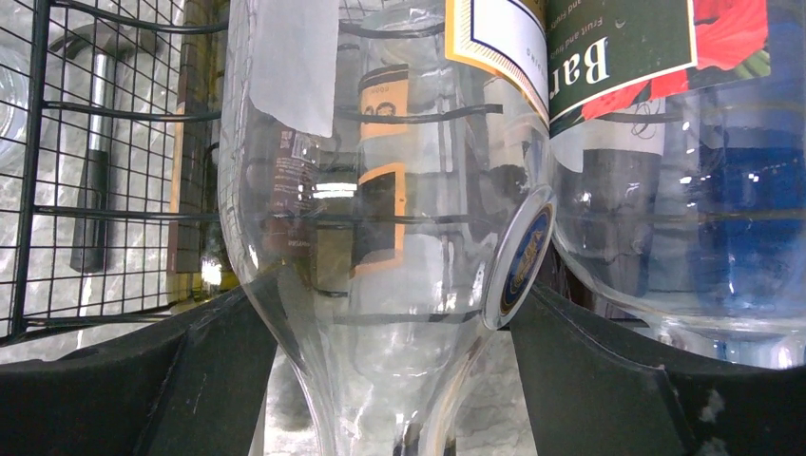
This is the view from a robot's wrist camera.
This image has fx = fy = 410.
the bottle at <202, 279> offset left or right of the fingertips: left by 9.4 cm
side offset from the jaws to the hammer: left by 19.2 cm
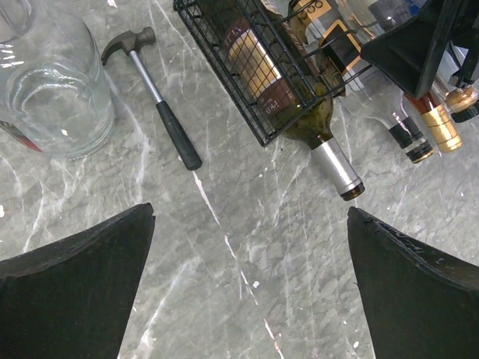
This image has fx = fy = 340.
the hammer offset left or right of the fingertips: left by 14.1 cm
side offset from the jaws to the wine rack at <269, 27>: right by 1.0 cm
